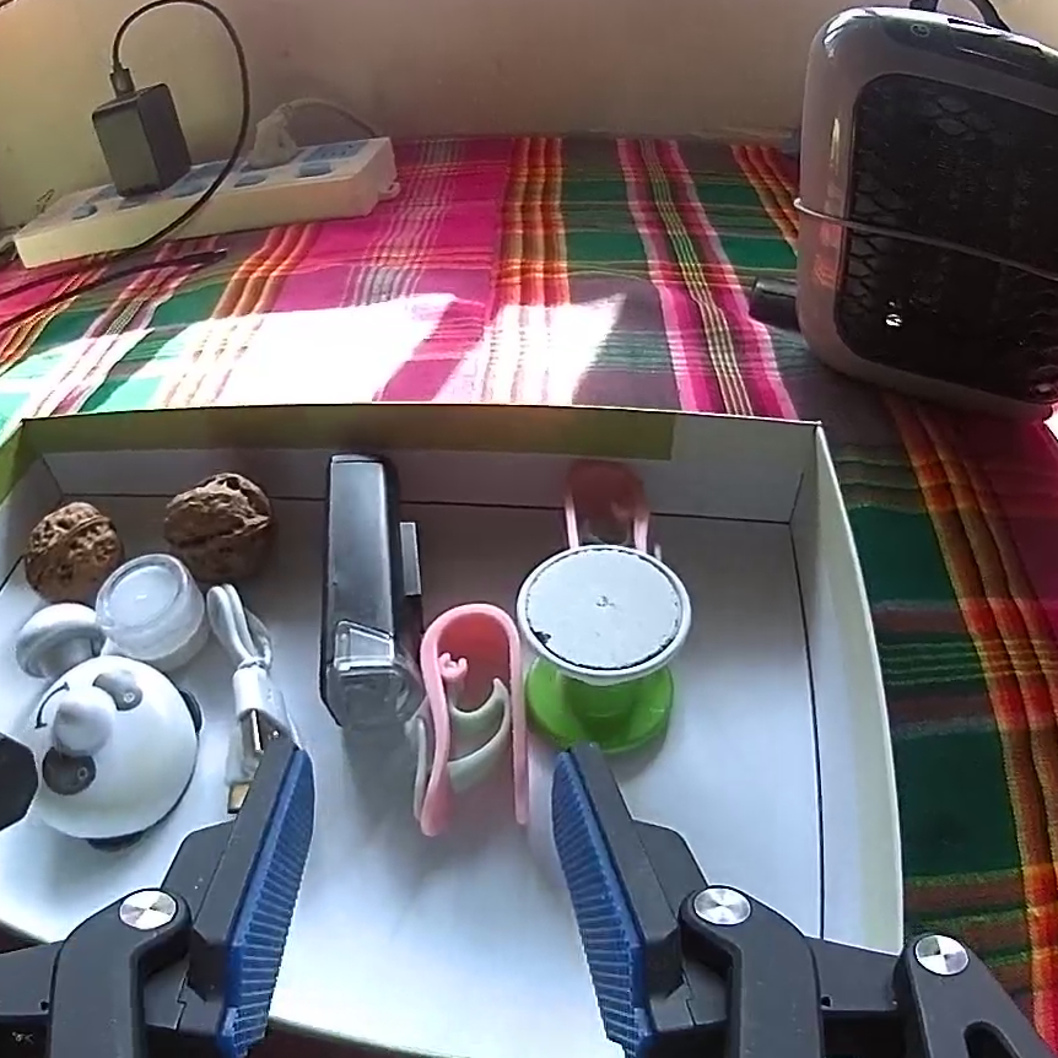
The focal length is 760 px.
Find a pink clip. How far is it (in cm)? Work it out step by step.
Pixel: (468, 651)
Endpoints: (425, 719), (525, 719)
Apparent size = 525 − 425 = 100 px
Real size ≈ 2.0 cm
Depth = focal length × real size ÷ apparent size = 760 × 2.0 ÷ 100 = 15.2 cm
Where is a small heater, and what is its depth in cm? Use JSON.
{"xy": [972, 163], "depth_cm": 15.2}
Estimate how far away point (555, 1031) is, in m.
0.12
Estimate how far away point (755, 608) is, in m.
0.17
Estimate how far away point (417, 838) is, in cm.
15.1
